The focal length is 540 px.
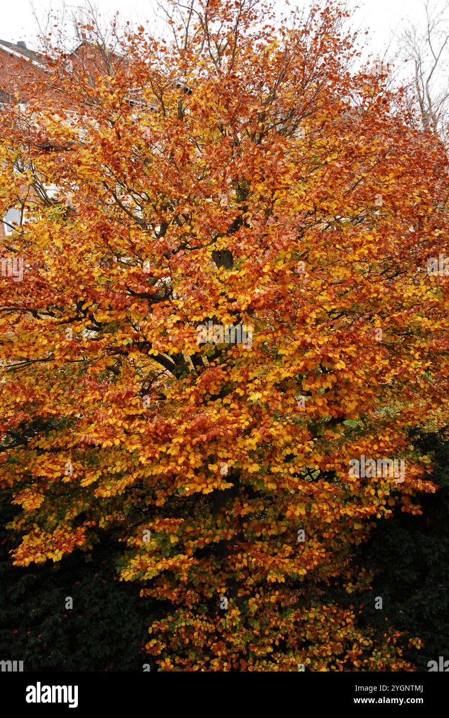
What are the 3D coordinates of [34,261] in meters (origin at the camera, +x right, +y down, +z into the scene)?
(-3.27, -1.68, 9.28)

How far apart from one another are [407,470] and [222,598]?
14.0 feet

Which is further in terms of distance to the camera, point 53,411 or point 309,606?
point 309,606

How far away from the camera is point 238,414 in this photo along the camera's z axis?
8.41 metres

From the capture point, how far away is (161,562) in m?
9.16

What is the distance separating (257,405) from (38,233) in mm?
4822

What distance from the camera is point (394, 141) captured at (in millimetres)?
10125

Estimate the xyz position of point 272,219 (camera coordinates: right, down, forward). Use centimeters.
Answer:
(77, -221, 855)

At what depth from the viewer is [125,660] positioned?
957cm

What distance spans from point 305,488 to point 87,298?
4.82 m

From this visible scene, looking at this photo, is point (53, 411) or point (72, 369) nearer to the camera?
point (53, 411)

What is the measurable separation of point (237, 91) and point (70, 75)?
12.4 ft

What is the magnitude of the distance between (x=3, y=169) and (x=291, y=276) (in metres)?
5.94

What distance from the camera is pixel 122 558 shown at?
980 centimetres

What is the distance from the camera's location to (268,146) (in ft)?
30.9

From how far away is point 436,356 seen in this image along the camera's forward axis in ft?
33.1

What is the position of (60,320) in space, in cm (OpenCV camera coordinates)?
(-269, -64, 879)

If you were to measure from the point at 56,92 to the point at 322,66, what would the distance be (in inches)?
229

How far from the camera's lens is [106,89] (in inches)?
373

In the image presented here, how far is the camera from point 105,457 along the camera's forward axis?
9.70 meters
